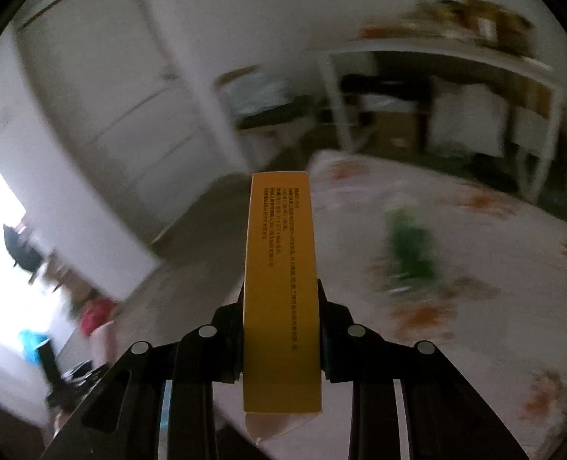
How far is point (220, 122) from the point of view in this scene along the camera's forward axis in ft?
3.945

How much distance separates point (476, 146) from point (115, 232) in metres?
1.895

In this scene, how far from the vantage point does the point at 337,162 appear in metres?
0.444

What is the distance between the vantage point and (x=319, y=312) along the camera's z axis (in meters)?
0.083

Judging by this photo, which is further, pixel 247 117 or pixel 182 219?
pixel 182 219

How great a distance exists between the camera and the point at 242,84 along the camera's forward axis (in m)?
0.982

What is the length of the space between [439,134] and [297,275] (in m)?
1.241

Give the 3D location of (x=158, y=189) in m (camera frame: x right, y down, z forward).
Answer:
(-0.747, -0.246, 1.234)

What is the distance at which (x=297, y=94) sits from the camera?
1050mm

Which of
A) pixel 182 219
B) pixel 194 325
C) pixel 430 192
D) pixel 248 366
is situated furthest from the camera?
pixel 182 219

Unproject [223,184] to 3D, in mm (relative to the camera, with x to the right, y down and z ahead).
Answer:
(-382, -289, 1432)

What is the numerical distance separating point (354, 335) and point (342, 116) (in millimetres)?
1120

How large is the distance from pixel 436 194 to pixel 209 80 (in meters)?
1.161

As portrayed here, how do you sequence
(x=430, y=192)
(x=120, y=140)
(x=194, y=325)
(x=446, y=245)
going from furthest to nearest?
(x=120, y=140) → (x=194, y=325) → (x=430, y=192) → (x=446, y=245)

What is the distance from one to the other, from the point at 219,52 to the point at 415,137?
1.077 m

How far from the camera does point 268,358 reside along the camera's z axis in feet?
0.243

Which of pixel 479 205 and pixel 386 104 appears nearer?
pixel 479 205

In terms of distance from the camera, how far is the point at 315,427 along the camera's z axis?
0.171 m

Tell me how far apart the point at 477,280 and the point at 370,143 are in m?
1.148

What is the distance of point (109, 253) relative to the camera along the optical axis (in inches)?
37.18

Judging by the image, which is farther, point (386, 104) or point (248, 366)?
point (386, 104)

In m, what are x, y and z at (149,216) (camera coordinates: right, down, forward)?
(-0.808, -0.082, 1.246)

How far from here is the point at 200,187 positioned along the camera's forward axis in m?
1.436
